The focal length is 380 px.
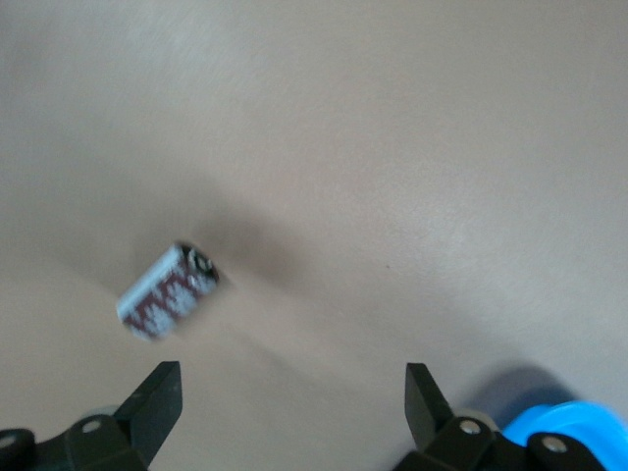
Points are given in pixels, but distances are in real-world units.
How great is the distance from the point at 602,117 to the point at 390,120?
125 millimetres

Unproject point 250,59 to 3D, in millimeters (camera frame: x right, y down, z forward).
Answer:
(-34, -93, 195)

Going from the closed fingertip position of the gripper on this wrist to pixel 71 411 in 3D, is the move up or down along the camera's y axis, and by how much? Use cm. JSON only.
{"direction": "down", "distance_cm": 4.3}

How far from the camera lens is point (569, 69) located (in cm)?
20.9

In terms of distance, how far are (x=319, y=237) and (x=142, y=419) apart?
128 mm

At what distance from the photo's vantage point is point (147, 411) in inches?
4.80

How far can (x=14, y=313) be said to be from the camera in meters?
0.214

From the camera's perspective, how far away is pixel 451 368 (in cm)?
24.5

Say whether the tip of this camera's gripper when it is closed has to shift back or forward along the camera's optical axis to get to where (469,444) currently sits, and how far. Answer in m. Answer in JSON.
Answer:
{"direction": "back", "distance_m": 0.067}

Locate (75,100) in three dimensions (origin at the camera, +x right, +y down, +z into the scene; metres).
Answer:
(-0.123, -0.071, 0.192)

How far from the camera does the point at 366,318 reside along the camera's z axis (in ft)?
0.760

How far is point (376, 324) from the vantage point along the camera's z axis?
0.233 meters

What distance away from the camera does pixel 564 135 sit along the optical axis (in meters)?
0.217

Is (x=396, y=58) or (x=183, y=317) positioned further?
(x=183, y=317)

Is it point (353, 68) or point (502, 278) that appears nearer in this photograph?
point (353, 68)

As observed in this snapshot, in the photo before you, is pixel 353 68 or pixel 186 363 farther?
pixel 186 363

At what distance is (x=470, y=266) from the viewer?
23.0 centimetres

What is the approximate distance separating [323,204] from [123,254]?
0.379 feet

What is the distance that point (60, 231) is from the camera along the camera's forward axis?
0.206 m

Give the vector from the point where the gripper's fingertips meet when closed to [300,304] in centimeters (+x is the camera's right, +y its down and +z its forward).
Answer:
(0.1, -2.4, 6.2)

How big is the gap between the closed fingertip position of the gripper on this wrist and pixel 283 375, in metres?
0.076

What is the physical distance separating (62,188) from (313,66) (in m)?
0.148

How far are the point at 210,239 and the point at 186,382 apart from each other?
0.299ft

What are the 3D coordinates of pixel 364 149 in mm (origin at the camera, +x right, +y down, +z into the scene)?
(26, -50, 209)

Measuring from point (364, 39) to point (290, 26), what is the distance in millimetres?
39
